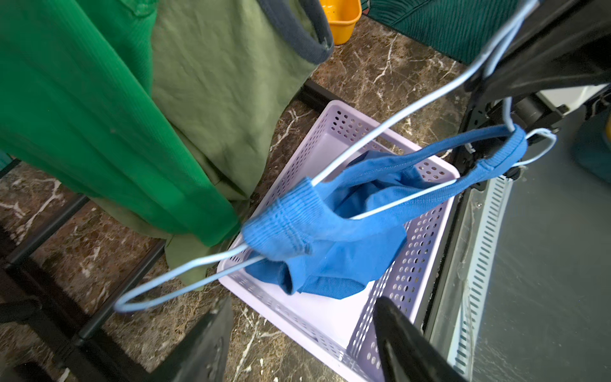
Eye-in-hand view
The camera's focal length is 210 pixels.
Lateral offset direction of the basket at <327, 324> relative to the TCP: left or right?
Right.

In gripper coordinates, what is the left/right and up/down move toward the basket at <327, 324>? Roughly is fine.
4cm right, then 25cm down.

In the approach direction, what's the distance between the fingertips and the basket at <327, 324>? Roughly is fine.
15cm.

